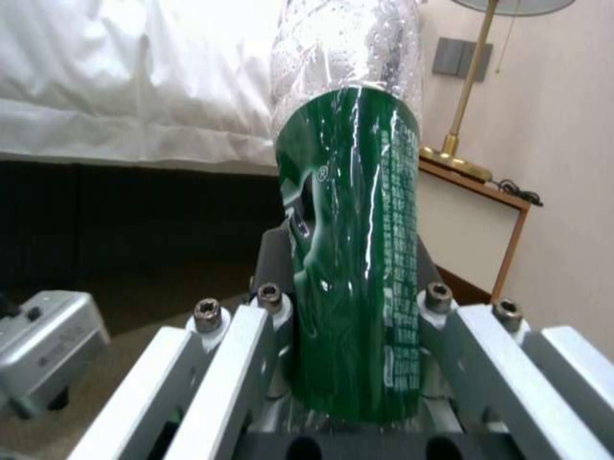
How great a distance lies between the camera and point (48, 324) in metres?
0.14

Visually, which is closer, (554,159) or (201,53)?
(201,53)

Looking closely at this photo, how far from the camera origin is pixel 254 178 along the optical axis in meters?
0.69

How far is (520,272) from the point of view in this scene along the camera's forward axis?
938mm

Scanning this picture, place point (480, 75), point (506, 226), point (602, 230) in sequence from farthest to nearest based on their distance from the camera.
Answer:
point (480, 75), point (602, 230), point (506, 226)

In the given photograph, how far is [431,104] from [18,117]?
1.09 meters

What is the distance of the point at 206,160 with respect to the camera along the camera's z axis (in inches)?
19.16

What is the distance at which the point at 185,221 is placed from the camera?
1.998ft

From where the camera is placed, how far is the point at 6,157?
13.72 inches

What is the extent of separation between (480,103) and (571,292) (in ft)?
1.63

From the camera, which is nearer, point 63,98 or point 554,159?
point 63,98

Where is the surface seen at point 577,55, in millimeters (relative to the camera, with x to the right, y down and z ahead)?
(755, -370, 869)

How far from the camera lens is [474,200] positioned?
26.11 inches

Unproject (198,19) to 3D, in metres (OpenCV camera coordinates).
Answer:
(-0.157, -0.227, 0.441)

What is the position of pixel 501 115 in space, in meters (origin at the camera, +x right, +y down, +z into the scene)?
(0.605, -0.273, 0.969)

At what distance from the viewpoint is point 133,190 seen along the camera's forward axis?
505mm

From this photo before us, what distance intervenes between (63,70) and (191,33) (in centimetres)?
16.4

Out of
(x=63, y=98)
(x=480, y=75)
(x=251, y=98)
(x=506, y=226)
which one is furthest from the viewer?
(x=480, y=75)

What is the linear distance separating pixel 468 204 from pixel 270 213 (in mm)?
456

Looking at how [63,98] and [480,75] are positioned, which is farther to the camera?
[480,75]

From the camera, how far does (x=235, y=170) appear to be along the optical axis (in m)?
0.59

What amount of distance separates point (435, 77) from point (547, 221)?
0.49 meters

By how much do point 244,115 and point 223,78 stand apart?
5.7 centimetres
